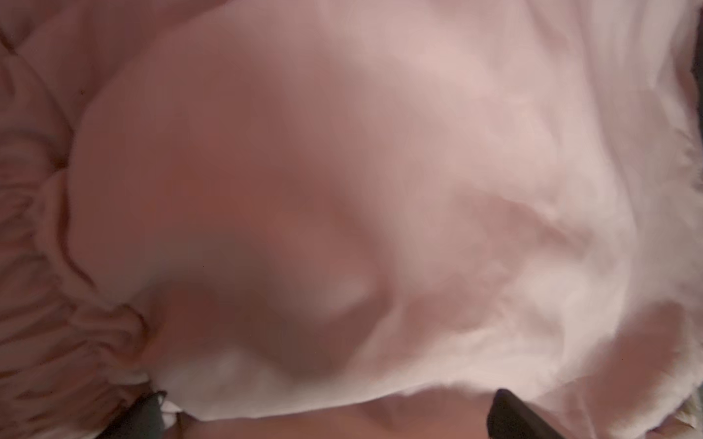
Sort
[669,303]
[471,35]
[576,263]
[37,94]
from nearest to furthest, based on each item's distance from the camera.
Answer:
[37,94], [471,35], [576,263], [669,303]

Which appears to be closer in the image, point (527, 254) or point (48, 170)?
point (48, 170)

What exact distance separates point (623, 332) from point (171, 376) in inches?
11.75

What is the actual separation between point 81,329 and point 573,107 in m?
0.216

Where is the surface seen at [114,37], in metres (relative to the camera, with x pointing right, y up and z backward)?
(-0.068, 0.049, -0.090)

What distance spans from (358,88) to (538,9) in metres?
0.099

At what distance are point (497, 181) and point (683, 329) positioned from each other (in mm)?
236

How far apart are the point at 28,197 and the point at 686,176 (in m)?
0.417

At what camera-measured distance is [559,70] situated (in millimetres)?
160

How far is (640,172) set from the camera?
26.1cm

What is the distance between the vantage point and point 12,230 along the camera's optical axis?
0.269ft

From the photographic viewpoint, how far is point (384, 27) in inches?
4.51

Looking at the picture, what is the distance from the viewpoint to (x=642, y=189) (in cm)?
26.3

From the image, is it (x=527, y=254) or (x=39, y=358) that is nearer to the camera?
(x=39, y=358)

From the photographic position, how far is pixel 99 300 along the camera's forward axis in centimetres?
9.2

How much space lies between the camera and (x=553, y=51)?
0.157m

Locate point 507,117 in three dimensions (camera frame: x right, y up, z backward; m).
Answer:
(0.065, 0.041, -0.147)

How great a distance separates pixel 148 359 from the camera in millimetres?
95

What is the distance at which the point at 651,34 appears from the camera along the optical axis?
0.818 feet

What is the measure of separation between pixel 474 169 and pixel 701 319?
0.271 m

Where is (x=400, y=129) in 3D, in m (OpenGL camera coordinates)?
(0.017, 0.030, -0.122)

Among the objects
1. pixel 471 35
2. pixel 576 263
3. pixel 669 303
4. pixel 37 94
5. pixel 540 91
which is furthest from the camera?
pixel 669 303
